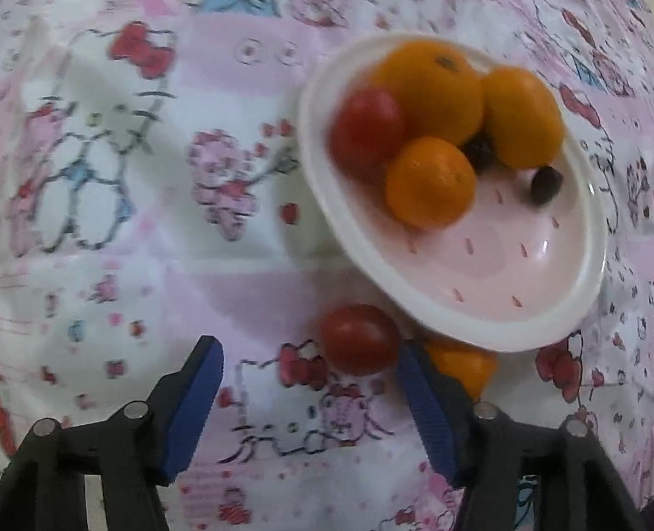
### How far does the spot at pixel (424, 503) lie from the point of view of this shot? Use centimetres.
13.6 cm

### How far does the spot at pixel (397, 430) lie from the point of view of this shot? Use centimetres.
14.5 cm

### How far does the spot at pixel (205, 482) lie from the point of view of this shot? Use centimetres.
11.7 cm

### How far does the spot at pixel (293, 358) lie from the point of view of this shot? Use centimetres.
14.2 cm

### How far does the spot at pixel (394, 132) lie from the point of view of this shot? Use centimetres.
13.7 cm

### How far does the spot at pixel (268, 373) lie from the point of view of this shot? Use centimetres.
13.7 cm

